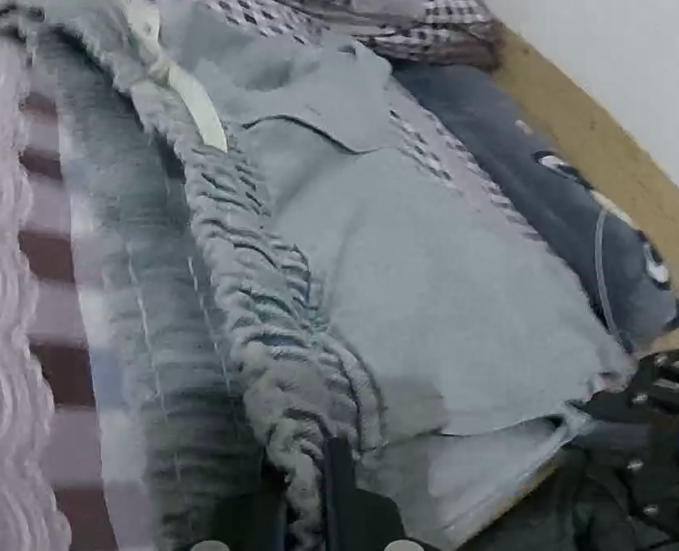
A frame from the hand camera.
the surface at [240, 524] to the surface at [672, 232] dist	55.3 in
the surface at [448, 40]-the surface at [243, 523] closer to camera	the surface at [243, 523]
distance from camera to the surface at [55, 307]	6.1 in
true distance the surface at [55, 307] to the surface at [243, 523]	4.5 in
